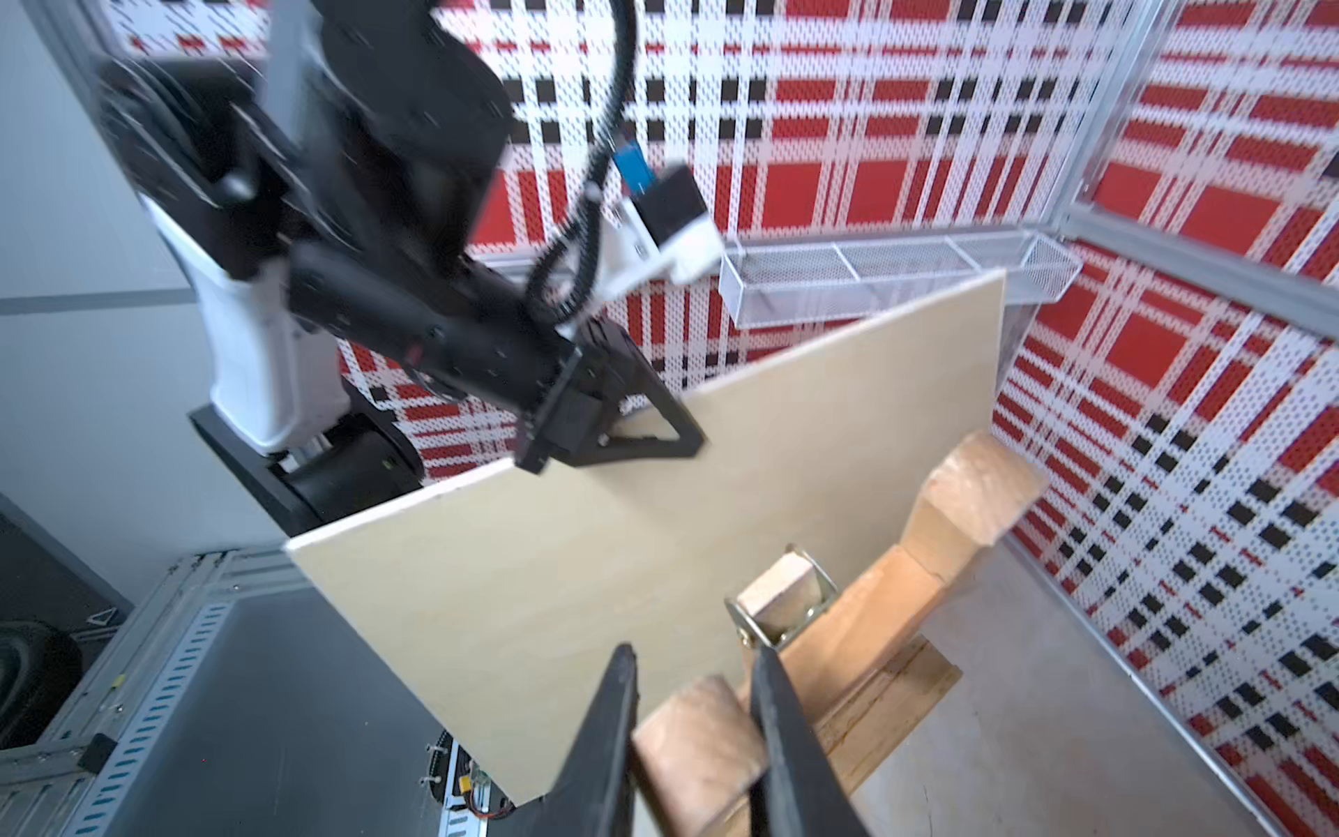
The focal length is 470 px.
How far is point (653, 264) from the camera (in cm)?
22.6
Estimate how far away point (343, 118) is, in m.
0.15
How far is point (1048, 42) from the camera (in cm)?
53.1
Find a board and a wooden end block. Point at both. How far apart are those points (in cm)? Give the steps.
Board: at (495, 577), depth ≈ 27.9 cm
Wooden end block: at (699, 751), depth ≈ 6.5 cm
Offset across the image ≈ 12.0 cm
Depth offset = 27.9 - 6.5 = 21.4 cm
Straight-line distance = √(offset across the image² + depth offset²) = √(12.0² + 21.4²) = 24.5 cm
